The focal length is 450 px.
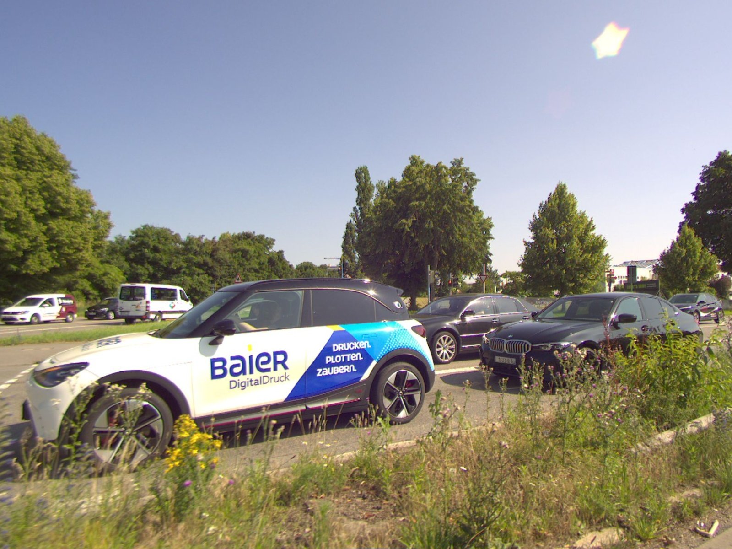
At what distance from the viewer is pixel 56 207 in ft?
118

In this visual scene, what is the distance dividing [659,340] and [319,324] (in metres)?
3.39

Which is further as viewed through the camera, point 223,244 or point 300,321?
point 223,244

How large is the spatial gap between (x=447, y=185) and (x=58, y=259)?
31.1 meters

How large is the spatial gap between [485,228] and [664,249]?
59.5 ft

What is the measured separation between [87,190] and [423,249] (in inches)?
1168

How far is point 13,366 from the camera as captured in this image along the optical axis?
985 centimetres

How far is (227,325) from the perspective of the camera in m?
4.15

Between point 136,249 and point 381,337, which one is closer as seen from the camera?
point 381,337

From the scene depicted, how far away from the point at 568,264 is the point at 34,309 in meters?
36.8

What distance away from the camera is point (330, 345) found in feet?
15.4

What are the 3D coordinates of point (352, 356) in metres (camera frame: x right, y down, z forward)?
(-0.14, 0.85, 4.83)

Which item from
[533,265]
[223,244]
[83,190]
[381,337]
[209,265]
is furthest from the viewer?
[223,244]

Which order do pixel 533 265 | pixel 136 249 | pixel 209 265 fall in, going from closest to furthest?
pixel 533 265 < pixel 136 249 < pixel 209 265

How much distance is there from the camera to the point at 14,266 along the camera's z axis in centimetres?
3484

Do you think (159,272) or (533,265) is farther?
(159,272)

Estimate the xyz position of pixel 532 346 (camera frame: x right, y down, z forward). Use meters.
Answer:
(2.52, 1.04, 6.74)

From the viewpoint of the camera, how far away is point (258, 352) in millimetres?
4365

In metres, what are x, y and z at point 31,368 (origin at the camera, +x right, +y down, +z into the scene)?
(-6.81, 1.84, 9.34)

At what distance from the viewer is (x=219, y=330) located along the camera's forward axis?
14.1 ft

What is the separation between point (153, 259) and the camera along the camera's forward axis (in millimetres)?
68194

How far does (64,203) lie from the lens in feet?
118

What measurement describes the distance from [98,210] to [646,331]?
46.3 m
